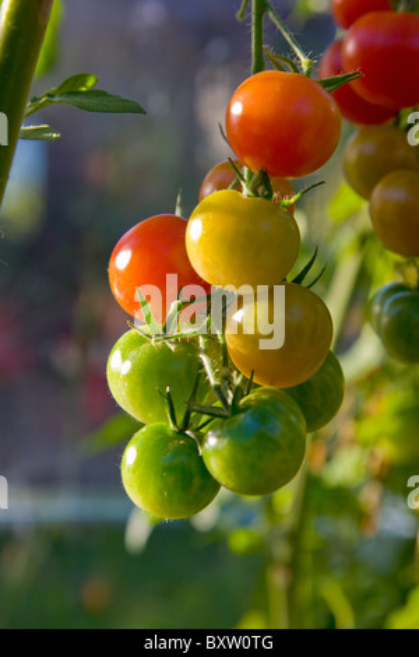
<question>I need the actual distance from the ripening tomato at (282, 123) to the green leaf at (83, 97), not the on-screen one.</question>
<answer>Roughly 6.2 centimeters.</answer>
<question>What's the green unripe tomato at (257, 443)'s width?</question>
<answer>Somewhere near 2.9 centimeters.</answer>
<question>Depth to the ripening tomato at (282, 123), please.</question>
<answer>Around 31.4 centimeters.</answer>
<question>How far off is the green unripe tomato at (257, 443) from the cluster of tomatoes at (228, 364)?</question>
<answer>Around 2.6 centimeters, point to point.</answer>
